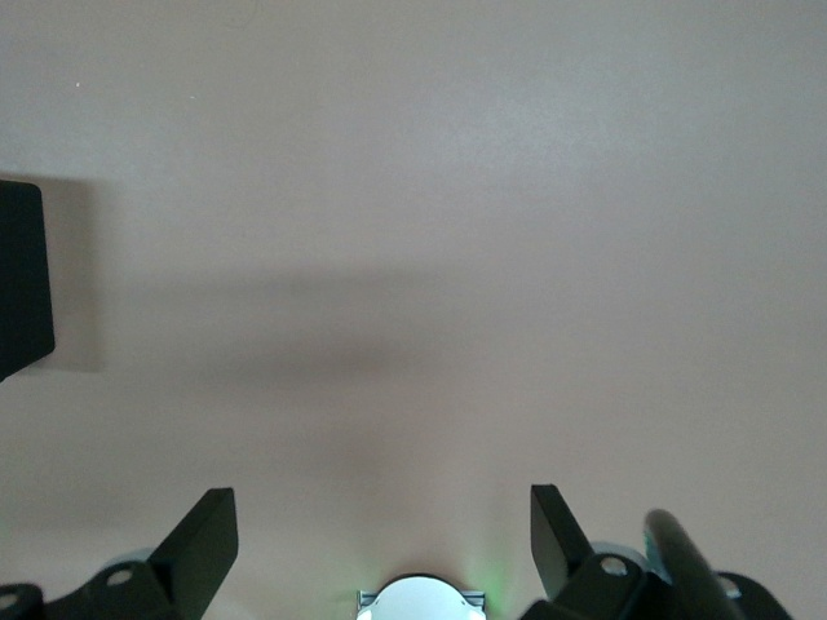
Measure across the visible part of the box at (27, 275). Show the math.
Actual span ≈ 22.3 cm
Opposite edges: (27, 184), (27, 366)
Apparent span = 366 - 184 = 182 px
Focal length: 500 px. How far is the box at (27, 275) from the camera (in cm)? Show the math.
Distance from the camera = focal length * actual span / apparent span = 500 * 22.3 / 182 = 61.3 cm
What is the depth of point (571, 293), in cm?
62.1
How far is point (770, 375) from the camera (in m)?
0.631
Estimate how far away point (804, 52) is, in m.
0.547
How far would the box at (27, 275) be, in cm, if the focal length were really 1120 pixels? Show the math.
Distance from the camera = focal length * actual span / apparent span = 1120 * 22.3 / 182 = 137.2 cm
